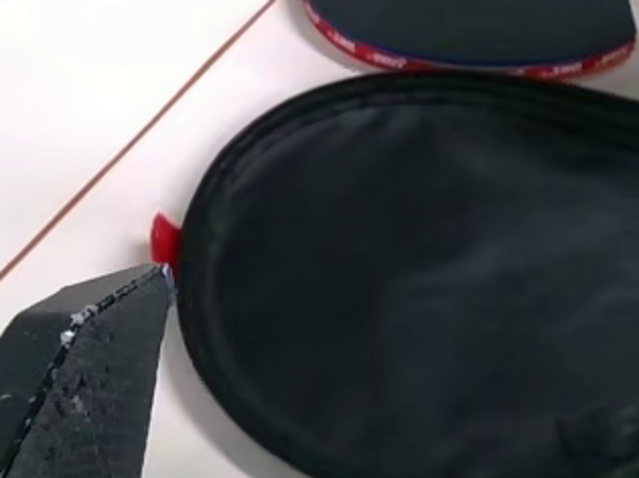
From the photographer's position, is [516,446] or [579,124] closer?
[516,446]

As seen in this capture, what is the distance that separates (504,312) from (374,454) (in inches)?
2.43

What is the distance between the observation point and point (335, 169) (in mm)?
287

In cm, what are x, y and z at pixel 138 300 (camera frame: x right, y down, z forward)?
(-2.0, 0.7, 9.2)

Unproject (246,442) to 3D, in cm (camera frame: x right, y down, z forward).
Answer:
(-2.1, 5.9, 23.4)

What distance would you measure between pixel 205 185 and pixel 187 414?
0.083 meters

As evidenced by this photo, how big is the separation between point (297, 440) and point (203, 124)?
140mm

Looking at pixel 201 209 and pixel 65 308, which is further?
pixel 201 209

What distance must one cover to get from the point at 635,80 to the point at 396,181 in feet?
0.399

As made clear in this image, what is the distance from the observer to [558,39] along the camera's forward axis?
0.327 metres

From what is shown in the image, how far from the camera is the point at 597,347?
24.1cm

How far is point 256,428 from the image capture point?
232 millimetres

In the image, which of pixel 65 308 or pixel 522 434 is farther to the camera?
pixel 522 434

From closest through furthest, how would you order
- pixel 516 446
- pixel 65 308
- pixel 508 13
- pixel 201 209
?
pixel 65 308
pixel 516 446
pixel 201 209
pixel 508 13

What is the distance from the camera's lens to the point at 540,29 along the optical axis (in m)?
0.331

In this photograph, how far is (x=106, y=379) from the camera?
81 millimetres

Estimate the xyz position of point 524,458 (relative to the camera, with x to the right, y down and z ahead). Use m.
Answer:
(0.057, 0.062, 0.222)

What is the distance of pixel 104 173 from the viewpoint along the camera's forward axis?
0.301 meters

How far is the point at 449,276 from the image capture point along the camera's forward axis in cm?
25.9

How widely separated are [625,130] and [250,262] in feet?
0.490

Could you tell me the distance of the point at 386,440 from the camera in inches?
8.95

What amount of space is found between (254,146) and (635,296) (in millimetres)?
142

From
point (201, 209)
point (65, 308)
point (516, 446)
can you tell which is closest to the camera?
point (65, 308)
